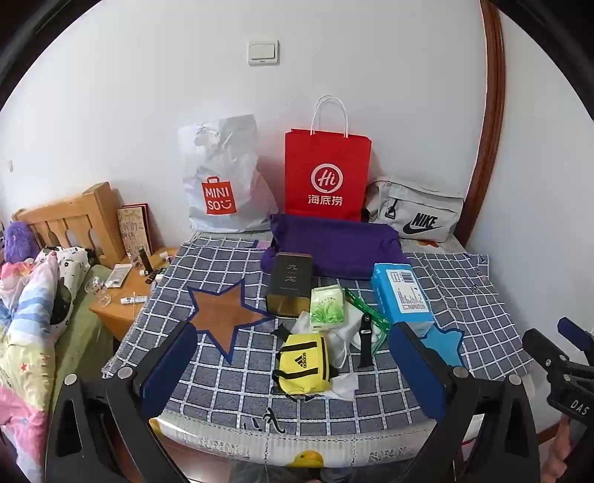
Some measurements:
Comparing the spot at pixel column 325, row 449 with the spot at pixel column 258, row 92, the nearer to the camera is the spot at pixel column 325, row 449.
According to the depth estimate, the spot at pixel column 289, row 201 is 64 cm from the camera.
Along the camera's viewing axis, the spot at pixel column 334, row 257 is 56 cm out.
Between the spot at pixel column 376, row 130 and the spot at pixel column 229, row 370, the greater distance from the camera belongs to the spot at pixel column 376, row 130.
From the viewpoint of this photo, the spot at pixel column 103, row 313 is 57 cm away.
